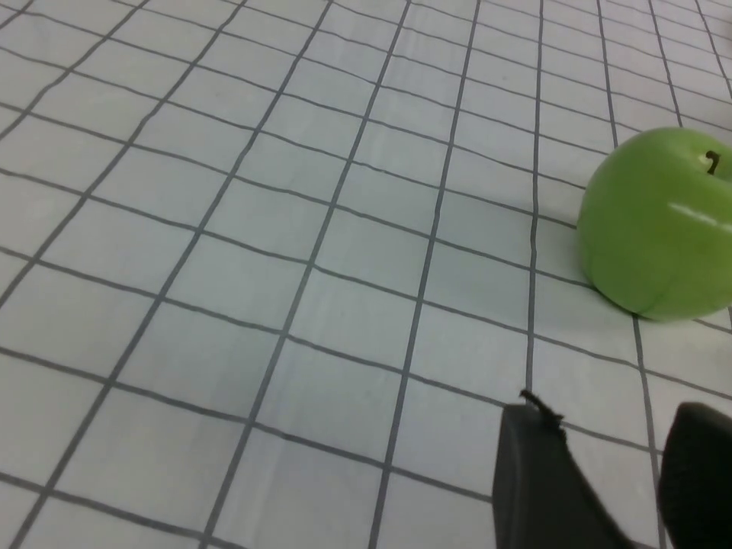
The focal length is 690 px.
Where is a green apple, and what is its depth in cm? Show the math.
Pixel: (682, 218)
Edge pixels: (632, 311), (723, 144)
Size in the image = sqrt((723 - 632)^2 + (311 - 144)^2) = 190 px
Physical size: about 7.7 cm
Distance = focal length * physical size / size in the image = 690 * 7.7 / 190 = 28.0 cm
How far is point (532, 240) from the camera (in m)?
0.329
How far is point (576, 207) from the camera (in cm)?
35.5
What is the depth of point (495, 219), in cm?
33.4
